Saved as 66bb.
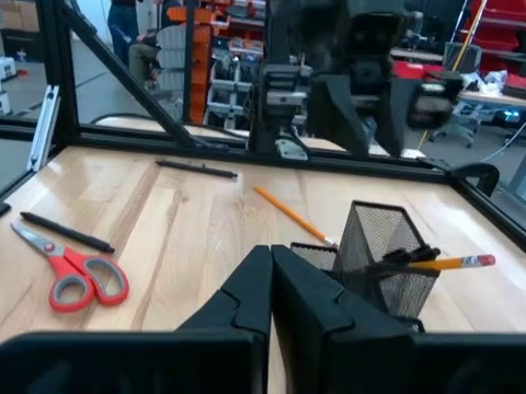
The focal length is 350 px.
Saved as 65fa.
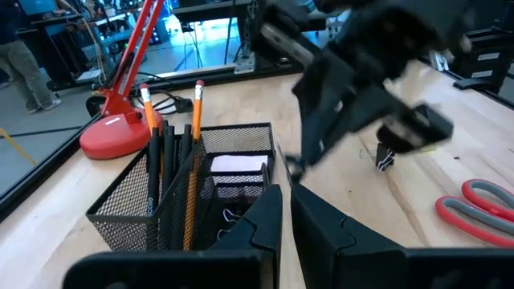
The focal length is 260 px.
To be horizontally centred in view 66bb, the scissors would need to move right.
